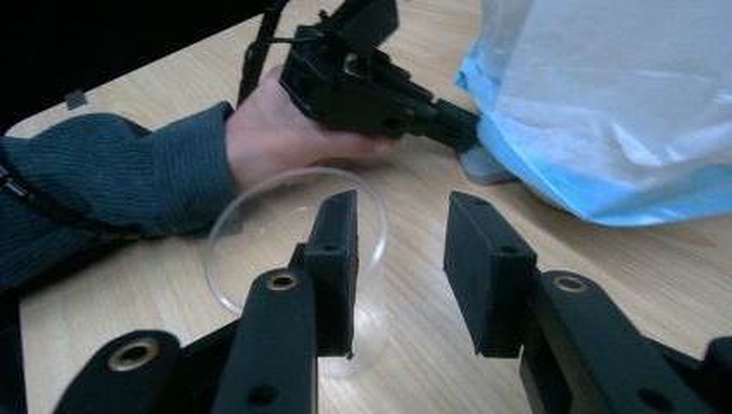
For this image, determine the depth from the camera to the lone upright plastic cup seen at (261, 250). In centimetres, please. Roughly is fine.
26
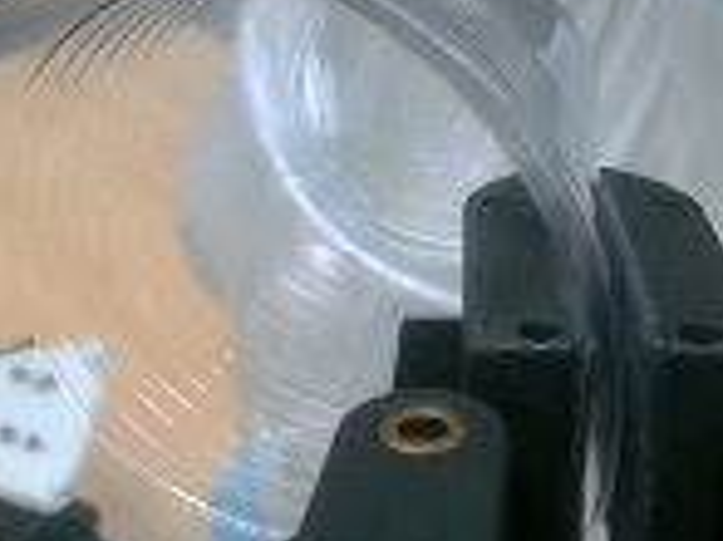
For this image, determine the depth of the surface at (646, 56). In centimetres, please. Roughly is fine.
34
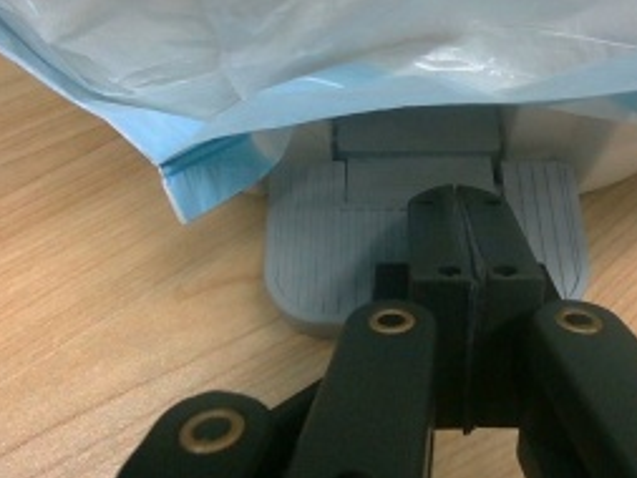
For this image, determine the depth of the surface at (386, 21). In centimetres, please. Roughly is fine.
8
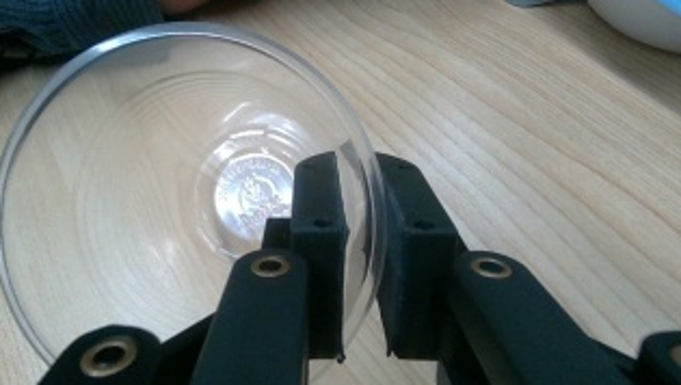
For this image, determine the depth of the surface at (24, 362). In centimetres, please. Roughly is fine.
16
